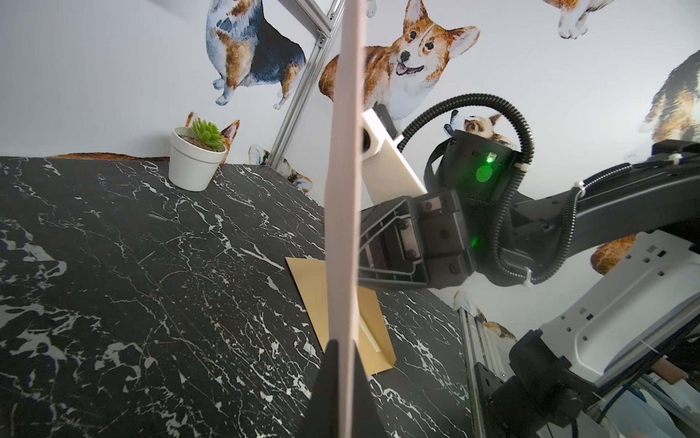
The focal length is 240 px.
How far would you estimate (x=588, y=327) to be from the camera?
1.047 ft

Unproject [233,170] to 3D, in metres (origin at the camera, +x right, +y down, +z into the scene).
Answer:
(-0.278, -0.103, 0.627)

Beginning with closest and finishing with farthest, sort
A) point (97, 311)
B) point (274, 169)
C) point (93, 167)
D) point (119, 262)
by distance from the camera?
point (97, 311) < point (119, 262) < point (93, 167) < point (274, 169)

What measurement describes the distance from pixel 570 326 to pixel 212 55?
737mm

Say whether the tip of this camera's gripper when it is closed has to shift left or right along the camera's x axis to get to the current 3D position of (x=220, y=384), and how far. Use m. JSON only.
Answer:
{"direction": "left", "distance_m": 0.120}

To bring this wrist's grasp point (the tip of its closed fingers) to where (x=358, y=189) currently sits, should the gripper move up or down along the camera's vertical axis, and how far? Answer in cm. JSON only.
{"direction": "up", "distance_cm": 5.7}

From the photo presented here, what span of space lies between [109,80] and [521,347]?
745 millimetres

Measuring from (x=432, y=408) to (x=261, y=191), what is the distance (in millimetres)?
528

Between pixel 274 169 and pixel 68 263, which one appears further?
pixel 274 169

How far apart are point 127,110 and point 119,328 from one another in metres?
0.363

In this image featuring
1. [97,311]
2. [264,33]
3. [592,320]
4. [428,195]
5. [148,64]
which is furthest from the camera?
[264,33]

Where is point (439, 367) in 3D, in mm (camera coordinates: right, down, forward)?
(172, 256, 433)

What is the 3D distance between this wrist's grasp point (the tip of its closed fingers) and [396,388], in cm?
32.0

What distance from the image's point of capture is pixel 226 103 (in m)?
0.570

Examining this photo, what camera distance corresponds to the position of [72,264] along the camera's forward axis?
25.3cm

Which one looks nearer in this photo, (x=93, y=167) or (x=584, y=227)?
(x=584, y=227)

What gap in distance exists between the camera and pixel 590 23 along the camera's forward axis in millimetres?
514

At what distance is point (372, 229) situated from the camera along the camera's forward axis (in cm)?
15.8

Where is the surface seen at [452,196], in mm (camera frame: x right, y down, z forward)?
(75, -11, 167)

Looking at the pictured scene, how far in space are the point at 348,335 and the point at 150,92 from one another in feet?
1.798

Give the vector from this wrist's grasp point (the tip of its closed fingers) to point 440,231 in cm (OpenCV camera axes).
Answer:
(6.8, -3.9, 7.6)

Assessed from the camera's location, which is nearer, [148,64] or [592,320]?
[592,320]

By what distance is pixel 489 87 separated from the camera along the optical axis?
23.48 inches

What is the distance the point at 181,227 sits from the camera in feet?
1.229

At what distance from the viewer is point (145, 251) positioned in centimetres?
30.9

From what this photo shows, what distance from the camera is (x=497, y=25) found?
57.4cm

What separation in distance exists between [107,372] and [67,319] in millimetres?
61
